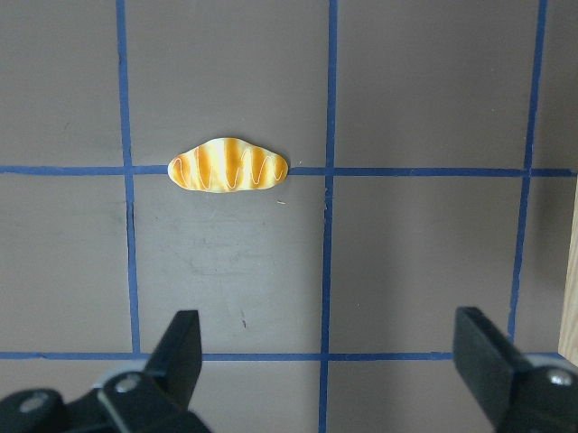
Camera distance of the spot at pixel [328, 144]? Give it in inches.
19.7 inches

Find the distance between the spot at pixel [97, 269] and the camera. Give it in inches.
20.4 inches

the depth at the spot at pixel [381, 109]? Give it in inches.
19.5 inches

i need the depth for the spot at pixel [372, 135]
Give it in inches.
19.7 inches

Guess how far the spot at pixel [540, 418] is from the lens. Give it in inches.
3.2 inches

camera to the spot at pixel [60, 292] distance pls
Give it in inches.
20.5 inches

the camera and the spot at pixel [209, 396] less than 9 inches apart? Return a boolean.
false

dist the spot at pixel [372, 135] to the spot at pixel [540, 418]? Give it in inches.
17.4 inches

